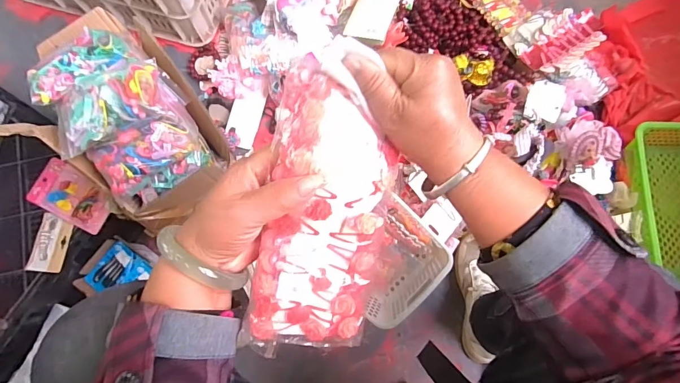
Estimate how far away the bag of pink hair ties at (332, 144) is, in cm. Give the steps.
Endpoints: (352, 38), (305, 345)
Real size ≈ 23.2 cm
Apparent size = √((352 - 305)² + (345 - 38)²) = 311 px
Focal length ≈ 390 px
Distance from the camera = focal length · real size / apparent size = 390 · 23.2 / 311 = 29.1 cm
